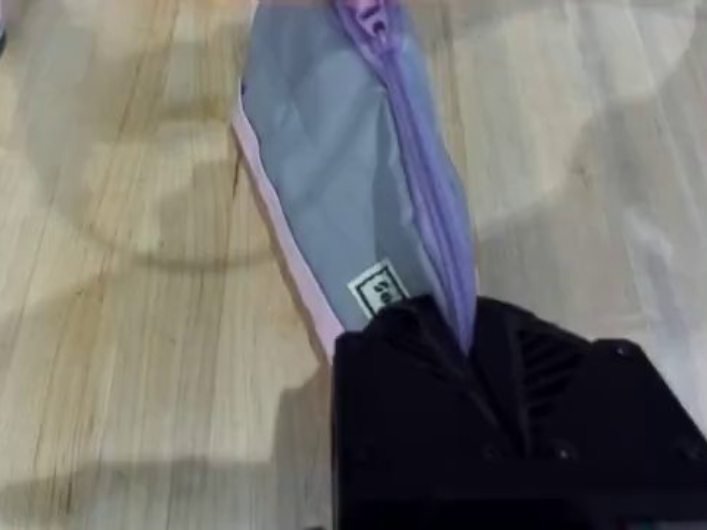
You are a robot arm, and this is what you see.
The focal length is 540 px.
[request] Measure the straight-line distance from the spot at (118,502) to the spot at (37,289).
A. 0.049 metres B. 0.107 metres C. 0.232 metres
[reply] B
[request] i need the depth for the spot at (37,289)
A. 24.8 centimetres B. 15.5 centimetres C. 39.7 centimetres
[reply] A
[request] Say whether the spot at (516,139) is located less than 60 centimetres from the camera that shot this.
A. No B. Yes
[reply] B
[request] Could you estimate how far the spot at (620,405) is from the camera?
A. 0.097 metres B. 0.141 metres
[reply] B
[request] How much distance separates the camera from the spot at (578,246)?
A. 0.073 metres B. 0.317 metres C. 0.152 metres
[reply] B
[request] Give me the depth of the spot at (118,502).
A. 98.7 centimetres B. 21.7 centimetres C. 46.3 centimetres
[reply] B
